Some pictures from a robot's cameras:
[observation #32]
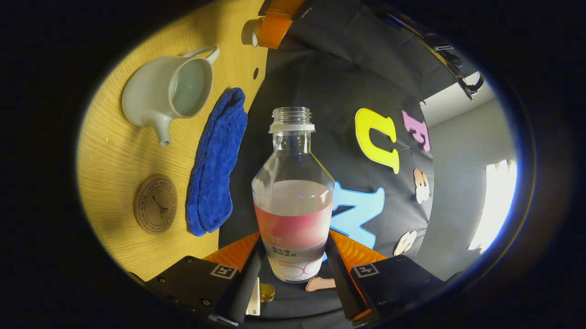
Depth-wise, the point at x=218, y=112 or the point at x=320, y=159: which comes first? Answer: the point at x=218, y=112
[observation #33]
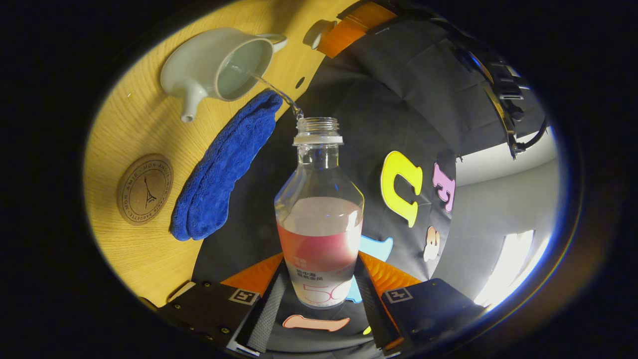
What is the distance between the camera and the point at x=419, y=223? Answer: 27.0 in
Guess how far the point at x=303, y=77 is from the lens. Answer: 16.2 in
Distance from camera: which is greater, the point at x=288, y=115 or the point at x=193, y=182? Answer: the point at x=288, y=115
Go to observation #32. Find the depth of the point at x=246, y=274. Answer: 2.5 in
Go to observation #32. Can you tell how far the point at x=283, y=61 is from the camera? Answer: 18.0 in
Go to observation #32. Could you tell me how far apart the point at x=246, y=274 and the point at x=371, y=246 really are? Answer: 26.7 in
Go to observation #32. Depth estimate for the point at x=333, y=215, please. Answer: 19.4 in
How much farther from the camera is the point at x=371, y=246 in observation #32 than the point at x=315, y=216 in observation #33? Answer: 16.9 in
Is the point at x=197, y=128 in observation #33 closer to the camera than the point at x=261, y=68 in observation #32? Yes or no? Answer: yes
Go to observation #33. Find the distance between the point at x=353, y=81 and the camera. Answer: 20.0 in
